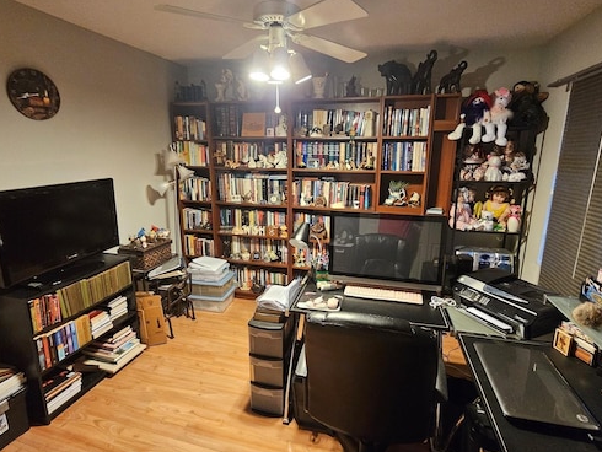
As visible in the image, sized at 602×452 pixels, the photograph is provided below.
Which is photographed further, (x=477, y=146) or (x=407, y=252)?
(x=477, y=146)

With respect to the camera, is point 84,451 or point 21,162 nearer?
point 84,451

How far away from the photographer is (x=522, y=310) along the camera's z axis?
1.60 m

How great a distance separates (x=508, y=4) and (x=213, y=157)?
2.63 meters

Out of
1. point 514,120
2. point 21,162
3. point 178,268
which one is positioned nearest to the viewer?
point 21,162

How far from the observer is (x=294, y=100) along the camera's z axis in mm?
3051

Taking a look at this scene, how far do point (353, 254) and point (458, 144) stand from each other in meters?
1.53

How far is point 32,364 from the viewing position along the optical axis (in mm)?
1879

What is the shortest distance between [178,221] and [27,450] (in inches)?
88.3

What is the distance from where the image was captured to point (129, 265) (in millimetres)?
2524

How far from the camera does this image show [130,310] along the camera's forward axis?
8.50 feet

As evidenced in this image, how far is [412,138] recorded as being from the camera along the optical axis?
284cm

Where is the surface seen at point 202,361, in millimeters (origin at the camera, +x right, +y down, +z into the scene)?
(-741, 1027, 2495)

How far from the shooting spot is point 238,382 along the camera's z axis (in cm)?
227

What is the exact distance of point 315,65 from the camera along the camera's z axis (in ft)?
10.2

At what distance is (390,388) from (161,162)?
3040mm

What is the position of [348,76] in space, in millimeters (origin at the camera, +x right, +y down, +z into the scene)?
(454, -1409, 3112)

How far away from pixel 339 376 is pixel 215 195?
260 centimetres

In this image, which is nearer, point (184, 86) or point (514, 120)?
point (514, 120)

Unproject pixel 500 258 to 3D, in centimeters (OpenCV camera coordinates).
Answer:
(168, 28, 271)

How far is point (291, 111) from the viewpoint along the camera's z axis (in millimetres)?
3078

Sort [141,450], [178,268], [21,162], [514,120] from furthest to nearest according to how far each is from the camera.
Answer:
[178,268] > [514,120] > [21,162] > [141,450]

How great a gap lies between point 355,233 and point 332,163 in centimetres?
130
